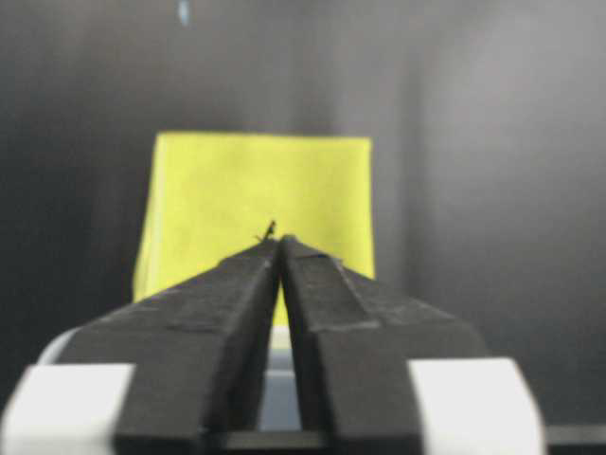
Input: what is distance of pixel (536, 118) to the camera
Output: The depth is 17.7 inches.
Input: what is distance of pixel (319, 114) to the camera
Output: The depth is 17.7 inches.
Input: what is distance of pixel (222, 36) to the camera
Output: The depth is 18.0 inches.
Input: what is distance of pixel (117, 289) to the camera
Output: The depth is 16.4 inches.
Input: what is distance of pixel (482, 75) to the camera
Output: The depth is 17.9 inches.
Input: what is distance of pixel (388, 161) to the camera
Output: The depth is 17.5 inches.
